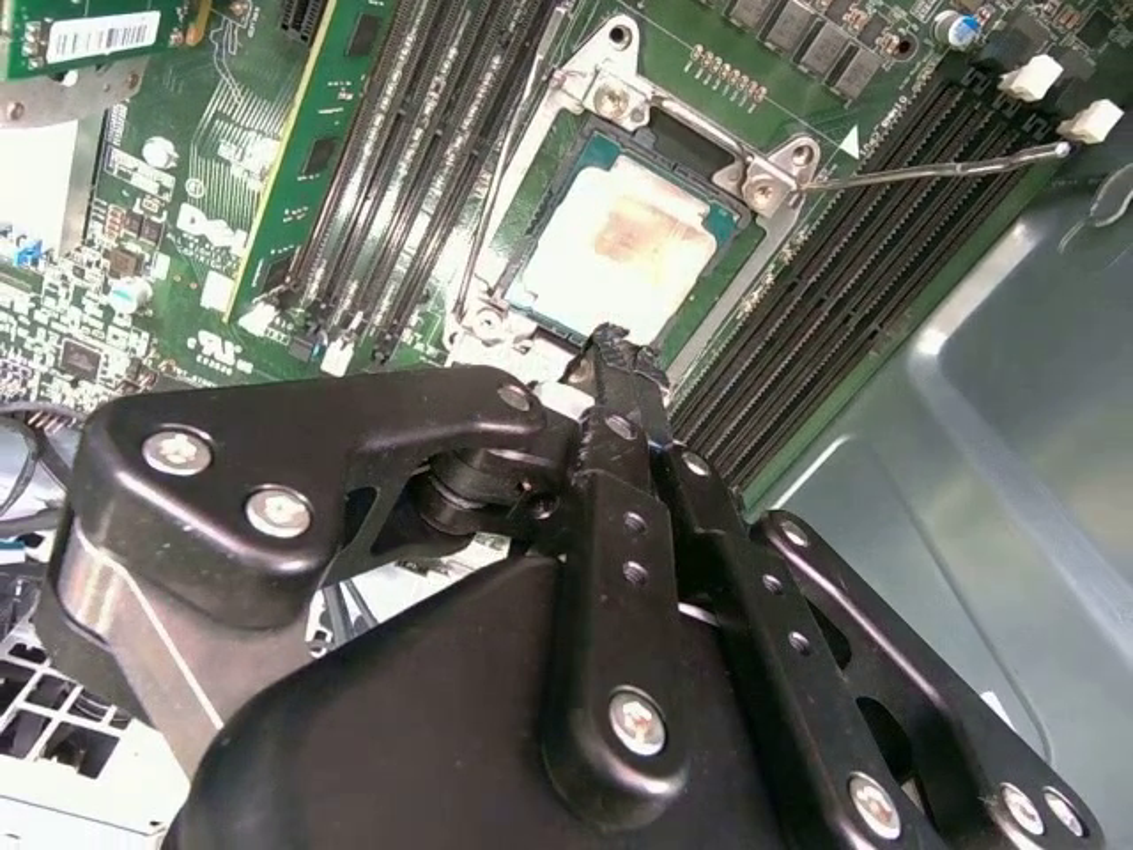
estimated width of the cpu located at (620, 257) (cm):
4.4
